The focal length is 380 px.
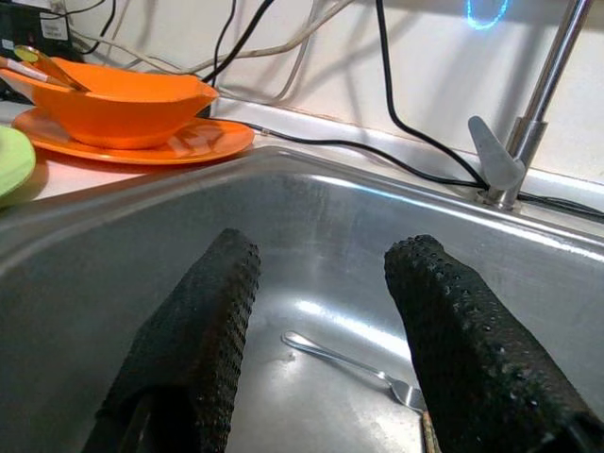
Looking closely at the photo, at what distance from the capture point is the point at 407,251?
9.5 centimetres

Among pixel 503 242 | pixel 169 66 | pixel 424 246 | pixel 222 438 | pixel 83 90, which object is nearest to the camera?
pixel 222 438

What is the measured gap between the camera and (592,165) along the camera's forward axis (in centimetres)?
39.5

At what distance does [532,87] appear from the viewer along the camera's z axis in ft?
1.287

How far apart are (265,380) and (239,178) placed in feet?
0.663

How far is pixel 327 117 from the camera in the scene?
1.676ft

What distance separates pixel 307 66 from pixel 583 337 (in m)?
0.426

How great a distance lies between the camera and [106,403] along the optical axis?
63mm

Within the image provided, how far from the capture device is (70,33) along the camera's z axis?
63.3 centimetres

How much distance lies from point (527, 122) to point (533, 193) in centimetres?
10.0

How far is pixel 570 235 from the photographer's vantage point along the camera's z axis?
1.133 feet

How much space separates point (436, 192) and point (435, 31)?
18.3 centimetres

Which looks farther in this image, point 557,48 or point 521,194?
point 521,194

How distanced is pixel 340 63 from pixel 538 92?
0.758ft

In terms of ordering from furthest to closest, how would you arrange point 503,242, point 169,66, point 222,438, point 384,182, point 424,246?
point 169,66
point 384,182
point 503,242
point 424,246
point 222,438

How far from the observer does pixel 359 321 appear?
43.1 cm

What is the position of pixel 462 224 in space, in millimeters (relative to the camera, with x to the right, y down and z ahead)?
(157, 1, 367)

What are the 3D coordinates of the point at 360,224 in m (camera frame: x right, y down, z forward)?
(0.064, 0.001, 0.407)

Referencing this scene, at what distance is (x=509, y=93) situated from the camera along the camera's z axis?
0.405 m

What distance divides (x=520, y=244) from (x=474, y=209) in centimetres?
5.3

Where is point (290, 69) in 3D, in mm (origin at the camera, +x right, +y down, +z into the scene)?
(-15, -207, 508)

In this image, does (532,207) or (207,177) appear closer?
(207,177)

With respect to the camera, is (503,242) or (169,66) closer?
(503,242)
